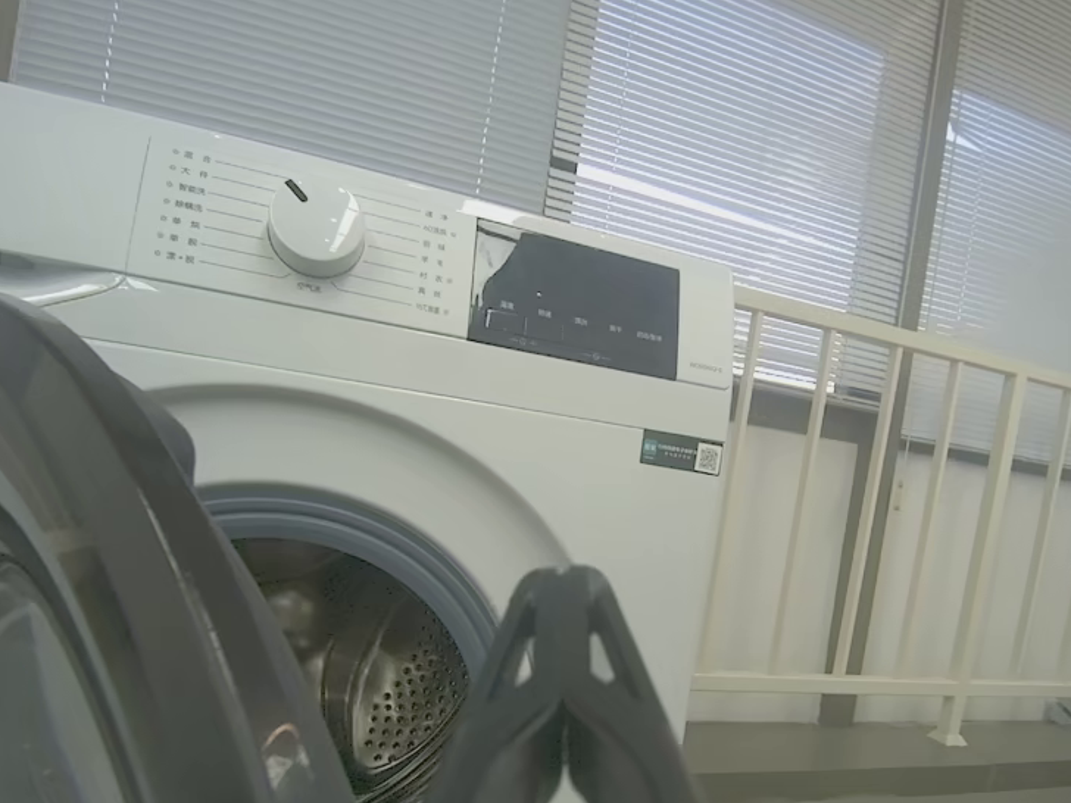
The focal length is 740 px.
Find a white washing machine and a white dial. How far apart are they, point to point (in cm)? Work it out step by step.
White washing machine: at (430, 361), depth ≈ 44.4 cm
White dial: at (319, 236), depth ≈ 40.6 cm
Offset in the image plane ≈ 8.4 cm
Depth offset = 44.4 - 40.6 = 3.8 cm
Total distance = sqrt(offset in the image plane^2 + depth offset^2) = sqrt(8.4^2 + 3.8^2) = 9.2 cm
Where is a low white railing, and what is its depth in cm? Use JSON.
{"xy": [946, 659], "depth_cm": 149.9}
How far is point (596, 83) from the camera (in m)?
1.260
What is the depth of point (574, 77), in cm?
124.6
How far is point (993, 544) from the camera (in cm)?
146.8
